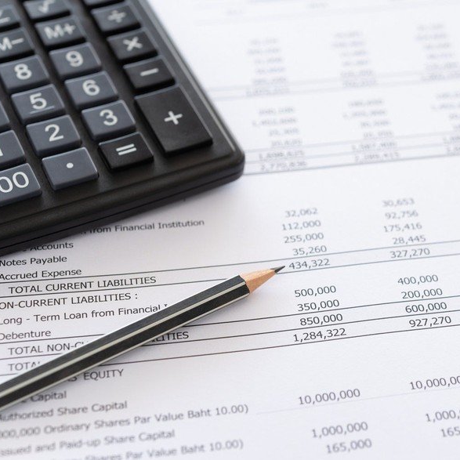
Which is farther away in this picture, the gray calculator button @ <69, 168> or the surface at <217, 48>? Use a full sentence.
From the camera's viewpoint, the farther of the gray calculator button @ <69, 168> and the surface at <217, 48> is the surface at <217, 48>.

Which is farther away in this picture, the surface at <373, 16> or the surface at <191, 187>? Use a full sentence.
From the camera's viewpoint, the farther of the surface at <373, 16> and the surface at <191, 187> is the surface at <373, 16>.

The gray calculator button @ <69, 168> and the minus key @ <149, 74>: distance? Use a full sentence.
The distance of the gray calculator button @ <69, 168> from the minus key @ <149, 74> is about 4.5cm.

